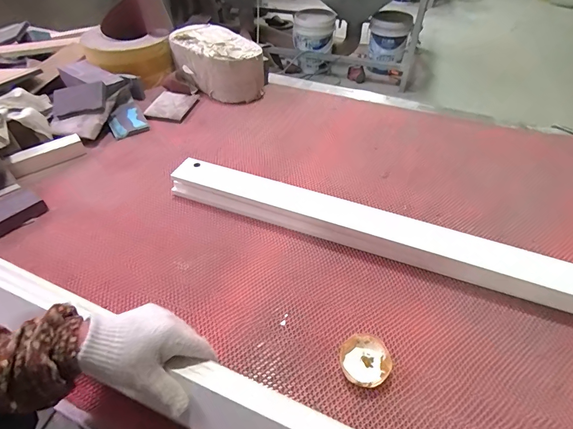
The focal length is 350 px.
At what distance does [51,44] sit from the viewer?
99.6 centimetres

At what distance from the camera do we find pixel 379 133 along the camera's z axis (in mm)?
810

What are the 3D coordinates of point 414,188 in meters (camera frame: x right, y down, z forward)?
(0.251, -0.050, 0.690)

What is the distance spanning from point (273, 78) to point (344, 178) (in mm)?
455

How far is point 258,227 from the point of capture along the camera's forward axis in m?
0.62

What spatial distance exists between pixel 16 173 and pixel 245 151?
18.02 inches

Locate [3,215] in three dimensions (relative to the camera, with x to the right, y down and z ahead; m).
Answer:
(-0.490, 0.001, 0.610)

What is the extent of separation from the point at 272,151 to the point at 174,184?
0.724ft

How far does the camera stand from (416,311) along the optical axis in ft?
1.71

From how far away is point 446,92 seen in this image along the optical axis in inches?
91.11

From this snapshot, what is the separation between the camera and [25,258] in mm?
571

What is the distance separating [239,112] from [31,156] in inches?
18.04

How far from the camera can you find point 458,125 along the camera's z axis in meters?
0.84

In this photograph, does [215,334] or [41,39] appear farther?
[41,39]

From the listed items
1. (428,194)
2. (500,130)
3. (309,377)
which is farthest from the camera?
(500,130)

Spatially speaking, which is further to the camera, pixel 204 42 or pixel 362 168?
pixel 204 42

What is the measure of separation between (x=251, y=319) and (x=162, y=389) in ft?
0.53

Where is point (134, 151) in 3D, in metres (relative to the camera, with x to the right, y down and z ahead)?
(-0.338, -0.141, 0.784)

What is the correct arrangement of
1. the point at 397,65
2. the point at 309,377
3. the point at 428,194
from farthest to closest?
the point at 397,65
the point at 428,194
the point at 309,377

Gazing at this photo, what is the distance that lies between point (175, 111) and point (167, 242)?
411 millimetres

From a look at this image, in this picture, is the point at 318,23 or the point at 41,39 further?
the point at 318,23

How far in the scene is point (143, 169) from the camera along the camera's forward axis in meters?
0.75

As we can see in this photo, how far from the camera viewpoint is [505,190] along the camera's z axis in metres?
0.69
